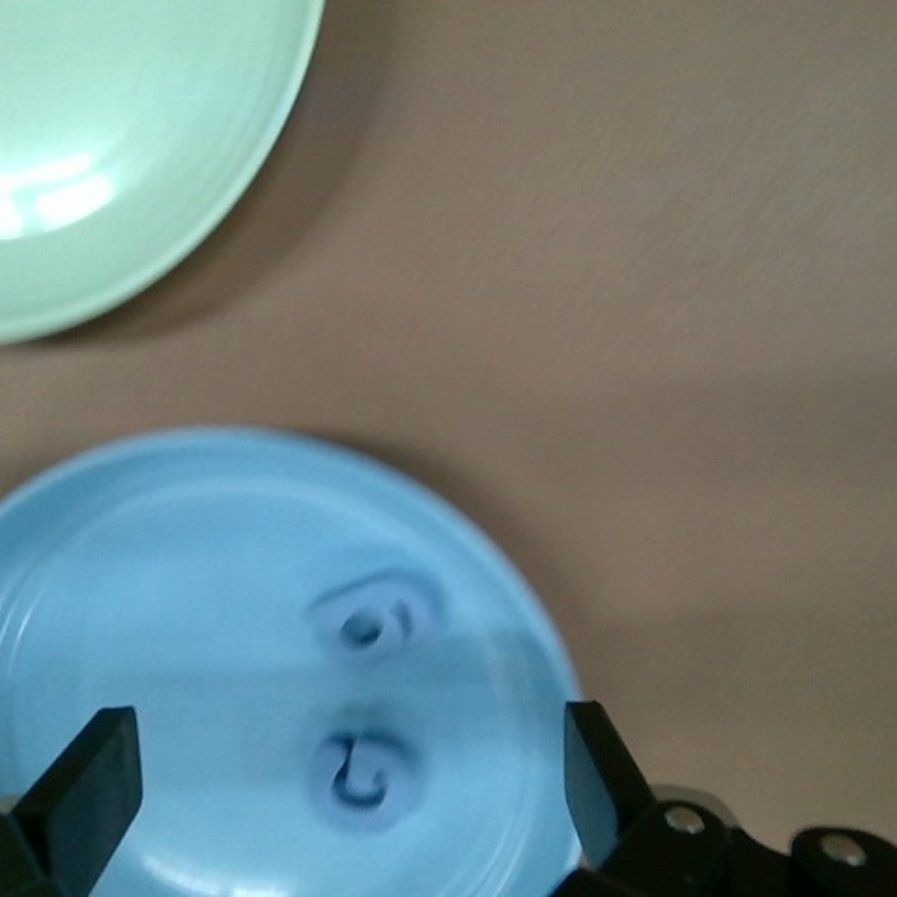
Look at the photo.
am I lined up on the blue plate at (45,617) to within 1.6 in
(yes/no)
no

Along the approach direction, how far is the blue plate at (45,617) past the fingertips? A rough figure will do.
Approximately 2 in.

